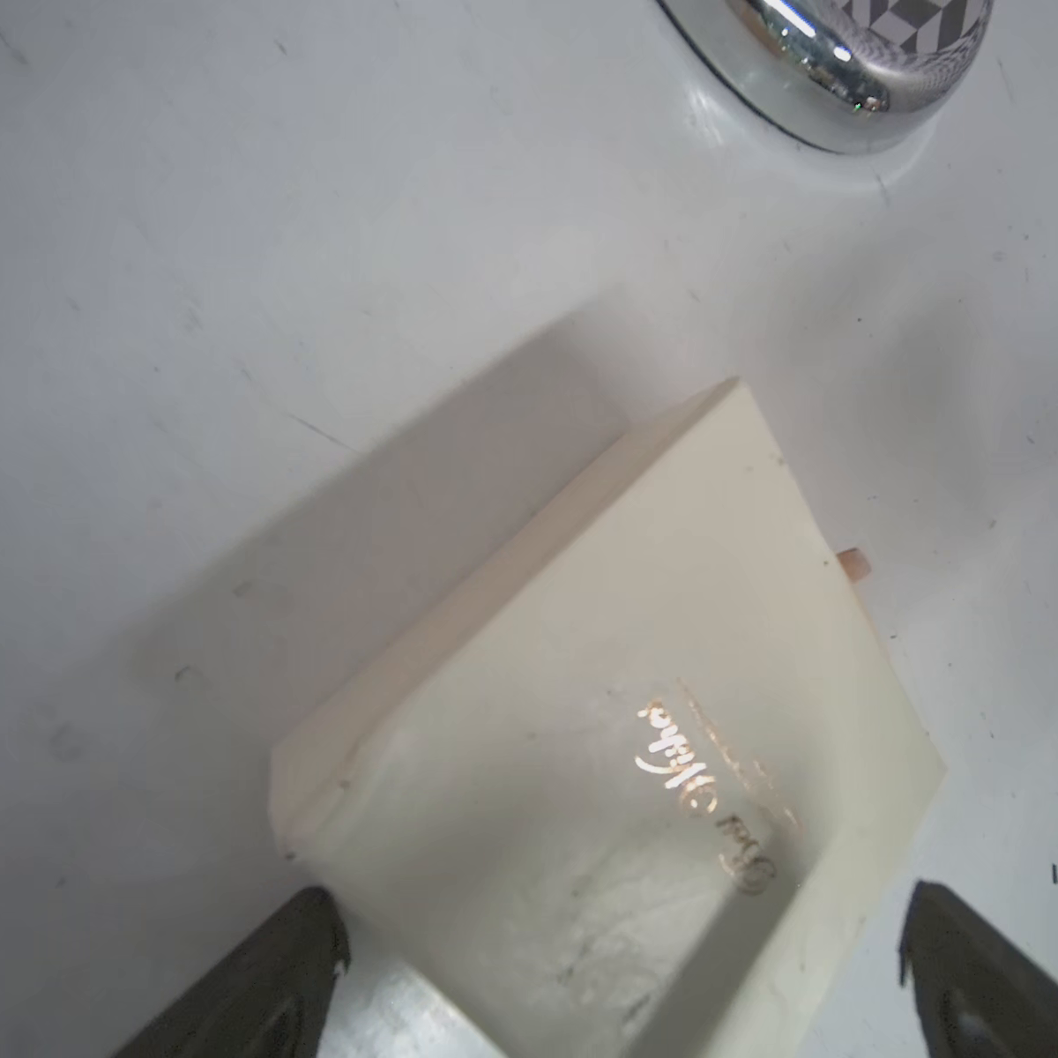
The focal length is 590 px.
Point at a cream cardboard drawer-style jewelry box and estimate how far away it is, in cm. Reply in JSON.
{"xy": [608, 791], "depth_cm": 8.8}
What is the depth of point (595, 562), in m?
0.091
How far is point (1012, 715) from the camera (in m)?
0.219
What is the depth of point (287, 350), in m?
0.102
